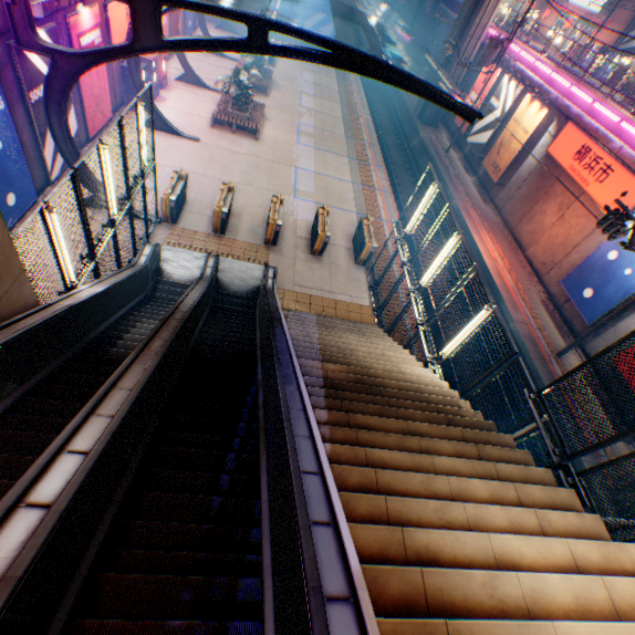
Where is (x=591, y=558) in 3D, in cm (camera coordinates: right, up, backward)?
(306, -269, -413)

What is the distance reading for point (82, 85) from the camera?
13.5 meters

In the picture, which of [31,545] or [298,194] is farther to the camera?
[298,194]

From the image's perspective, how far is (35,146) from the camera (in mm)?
11584

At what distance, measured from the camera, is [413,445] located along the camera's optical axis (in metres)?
5.45

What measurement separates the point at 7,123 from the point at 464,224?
20.8 metres

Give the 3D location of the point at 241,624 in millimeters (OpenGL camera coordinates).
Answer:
(-605, -2428, -2823)

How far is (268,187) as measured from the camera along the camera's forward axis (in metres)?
17.2

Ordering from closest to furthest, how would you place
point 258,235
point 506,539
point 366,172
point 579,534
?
point 506,539 → point 579,534 → point 258,235 → point 366,172

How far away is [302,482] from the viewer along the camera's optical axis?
3011mm

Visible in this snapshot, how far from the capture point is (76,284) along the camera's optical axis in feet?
25.1

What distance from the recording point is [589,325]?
15.0 meters

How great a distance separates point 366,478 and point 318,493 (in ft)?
5.27

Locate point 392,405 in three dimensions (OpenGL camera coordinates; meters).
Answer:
(1.39, -1.64, -6.73)

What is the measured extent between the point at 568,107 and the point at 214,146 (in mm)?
18331

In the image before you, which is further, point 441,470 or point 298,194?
point 298,194

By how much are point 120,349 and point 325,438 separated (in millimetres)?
4883

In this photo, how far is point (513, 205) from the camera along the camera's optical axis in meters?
21.3

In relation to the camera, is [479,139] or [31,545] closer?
[31,545]

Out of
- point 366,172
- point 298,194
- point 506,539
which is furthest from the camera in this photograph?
point 366,172

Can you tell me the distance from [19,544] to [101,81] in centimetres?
1887

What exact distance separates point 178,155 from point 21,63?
7.01 m

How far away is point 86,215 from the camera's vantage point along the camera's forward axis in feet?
24.5
